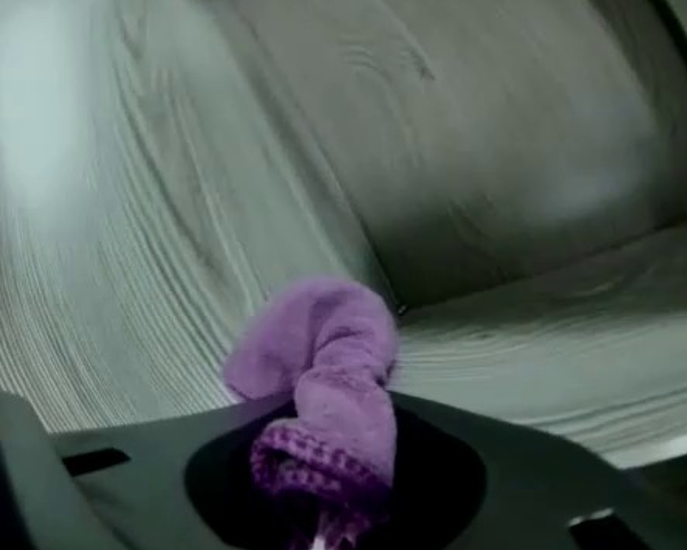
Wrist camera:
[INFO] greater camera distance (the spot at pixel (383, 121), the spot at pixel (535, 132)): The spot at pixel (383, 121)
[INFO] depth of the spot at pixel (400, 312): 0.21 metres
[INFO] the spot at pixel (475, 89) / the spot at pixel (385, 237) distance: 0.13 metres
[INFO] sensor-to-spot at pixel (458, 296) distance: 0.19 metres
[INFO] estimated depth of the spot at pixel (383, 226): 0.20 metres
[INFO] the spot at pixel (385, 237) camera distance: 0.20 metres
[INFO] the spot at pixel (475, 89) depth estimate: 0.11 metres
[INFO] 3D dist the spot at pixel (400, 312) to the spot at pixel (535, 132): 0.18 metres
